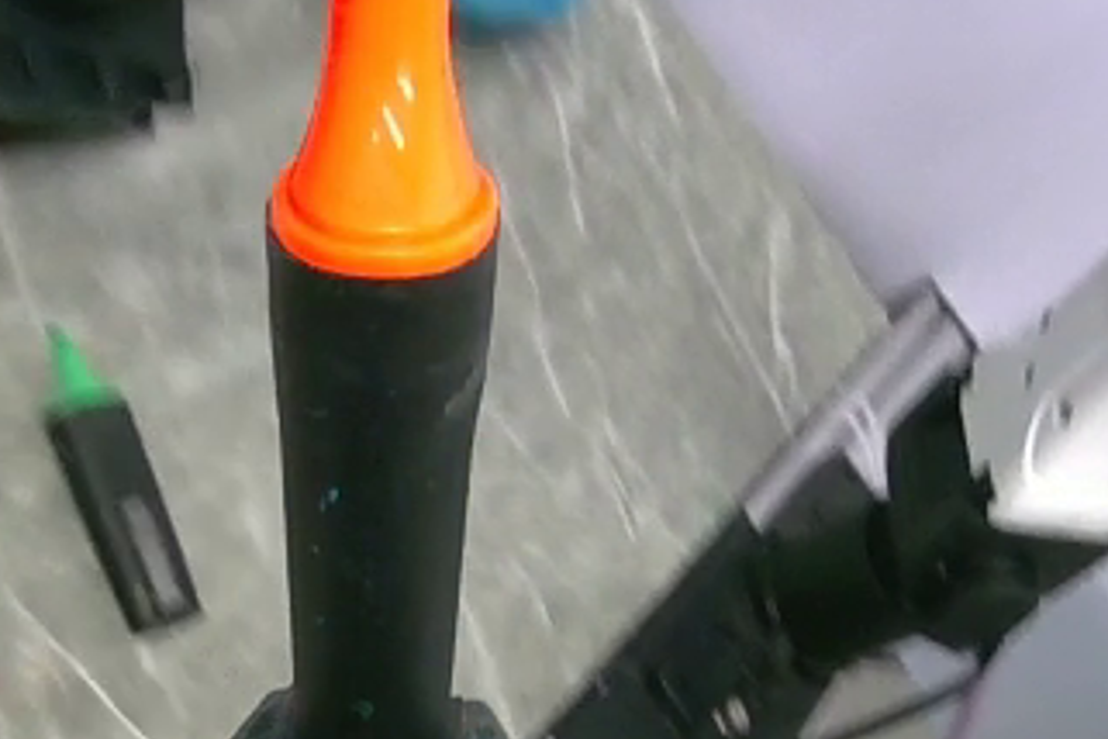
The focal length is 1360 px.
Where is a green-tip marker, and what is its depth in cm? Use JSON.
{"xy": [94, 443], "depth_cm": 40.7}
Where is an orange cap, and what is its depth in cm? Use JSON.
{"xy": [388, 195], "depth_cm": 8.6}
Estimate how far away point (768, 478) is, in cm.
62.7
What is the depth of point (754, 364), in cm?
65.6
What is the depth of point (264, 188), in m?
0.504
